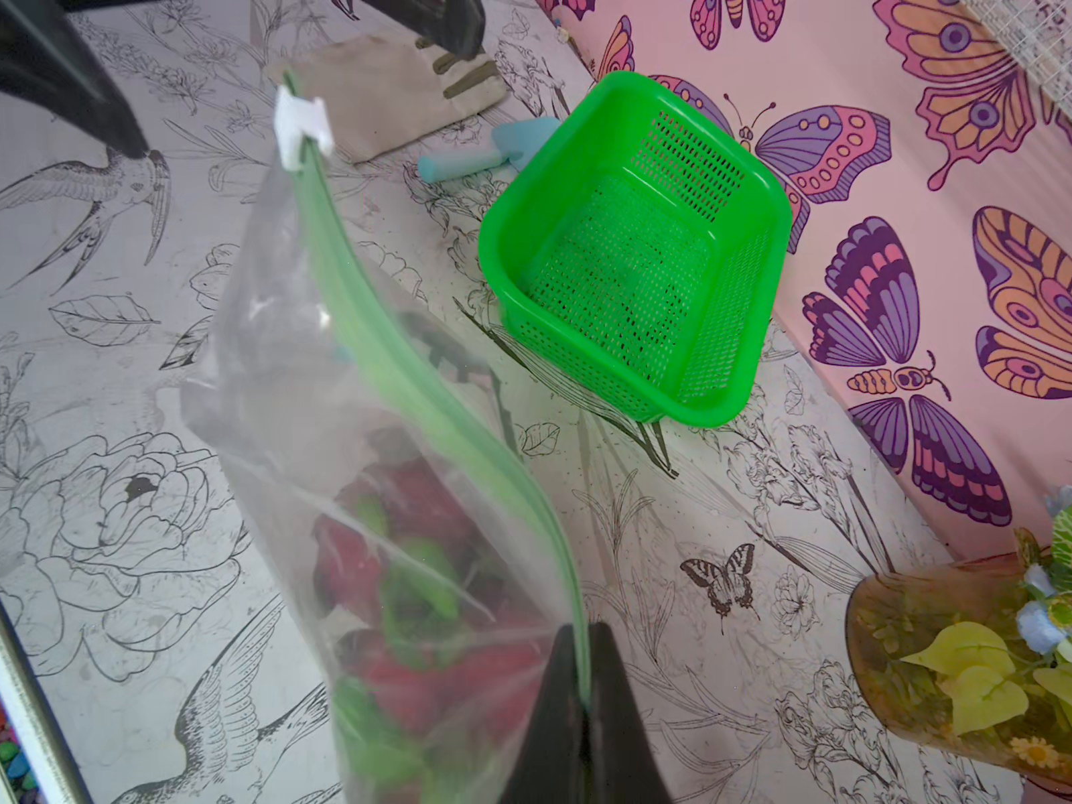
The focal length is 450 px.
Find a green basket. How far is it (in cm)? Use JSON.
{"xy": [636, 236], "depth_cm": 56.3}
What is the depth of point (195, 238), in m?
0.366
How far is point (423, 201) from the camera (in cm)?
46.6
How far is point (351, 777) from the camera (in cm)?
26.8
